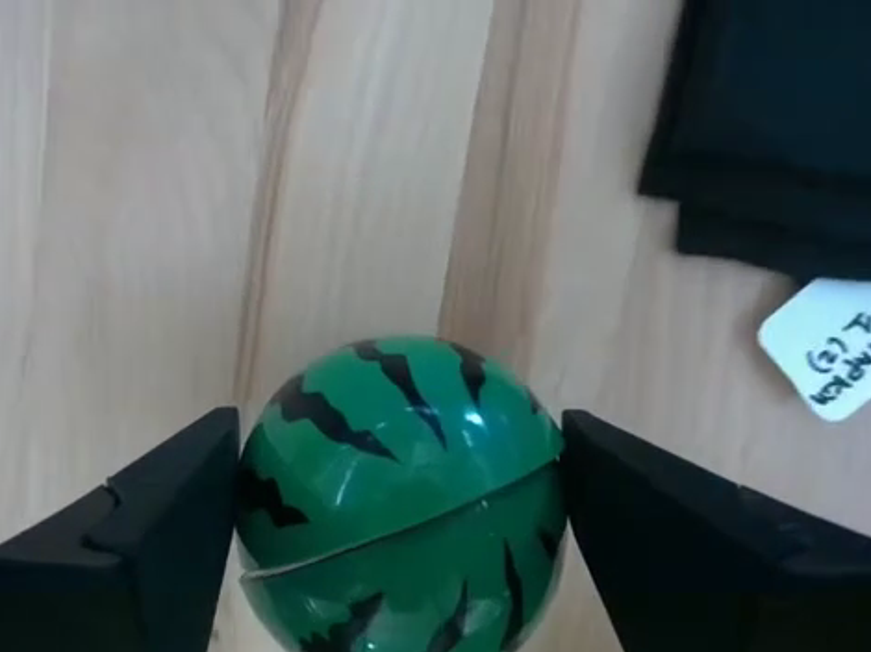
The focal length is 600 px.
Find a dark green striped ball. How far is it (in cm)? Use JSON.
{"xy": [397, 499], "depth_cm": 8.0}
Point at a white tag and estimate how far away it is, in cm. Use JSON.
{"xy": [853, 347], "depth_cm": 15.5}
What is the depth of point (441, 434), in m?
0.083
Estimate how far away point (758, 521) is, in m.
0.066
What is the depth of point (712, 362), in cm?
15.5
